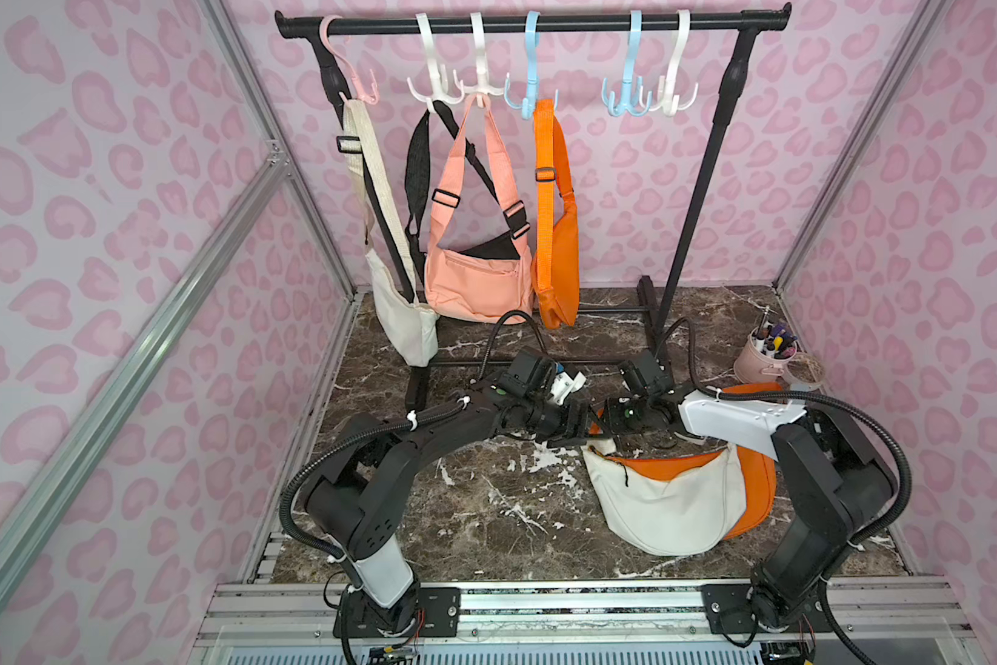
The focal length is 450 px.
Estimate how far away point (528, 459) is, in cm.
92.2
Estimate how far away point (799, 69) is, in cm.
86.0
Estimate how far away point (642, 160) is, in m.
1.000
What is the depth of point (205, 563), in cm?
75.5
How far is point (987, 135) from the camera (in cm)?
70.1
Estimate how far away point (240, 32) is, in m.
0.801
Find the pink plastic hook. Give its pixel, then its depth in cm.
(323, 23), 58.0 cm
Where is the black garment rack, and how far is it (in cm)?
(316, 29), 58.4 cm
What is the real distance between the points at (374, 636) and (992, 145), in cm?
123.4
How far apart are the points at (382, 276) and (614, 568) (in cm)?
73.0
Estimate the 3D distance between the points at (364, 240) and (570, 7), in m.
0.563
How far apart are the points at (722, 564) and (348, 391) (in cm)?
83.7
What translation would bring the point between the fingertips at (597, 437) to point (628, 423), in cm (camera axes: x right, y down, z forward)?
5.8, -2.5, 0.8
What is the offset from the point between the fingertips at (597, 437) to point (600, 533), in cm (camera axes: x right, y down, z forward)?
0.7, 17.6, 0.2
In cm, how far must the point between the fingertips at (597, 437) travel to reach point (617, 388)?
21.8
